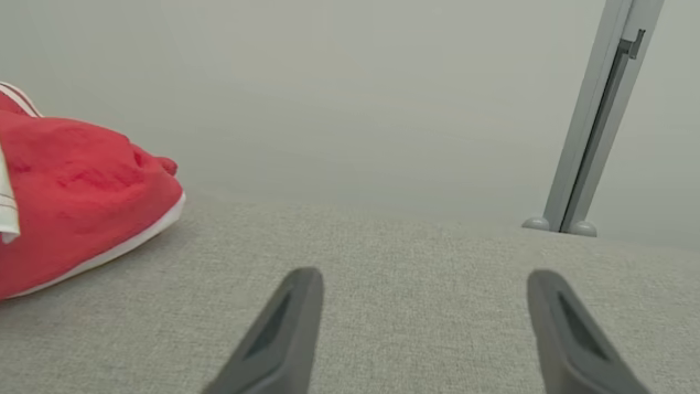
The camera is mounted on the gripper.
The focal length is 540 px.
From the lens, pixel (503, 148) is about 69 cm away.
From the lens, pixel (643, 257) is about 40 cm away.
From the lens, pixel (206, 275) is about 33 cm away.
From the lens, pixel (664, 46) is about 61 cm away.
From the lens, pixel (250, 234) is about 39 cm away.
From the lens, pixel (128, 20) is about 70 cm away.
